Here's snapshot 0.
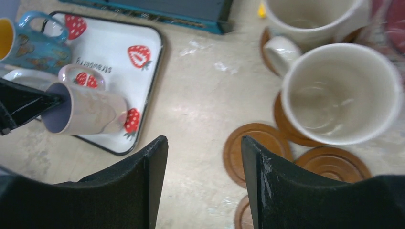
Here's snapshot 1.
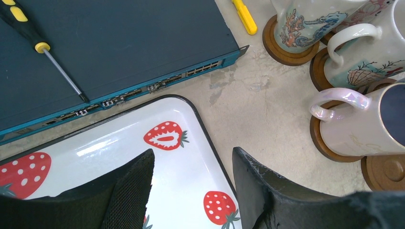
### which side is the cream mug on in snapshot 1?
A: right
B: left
A

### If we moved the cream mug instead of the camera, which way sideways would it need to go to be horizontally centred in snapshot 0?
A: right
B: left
B

